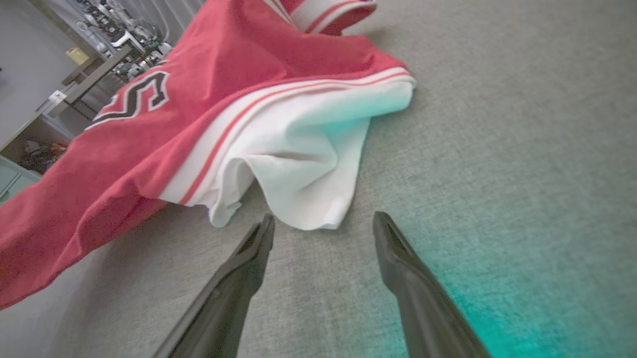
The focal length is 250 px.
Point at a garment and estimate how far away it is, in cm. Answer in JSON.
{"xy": [257, 102], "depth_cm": 12.6}
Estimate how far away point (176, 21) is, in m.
2.87
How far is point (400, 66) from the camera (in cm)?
14.5
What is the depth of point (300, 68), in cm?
15.0
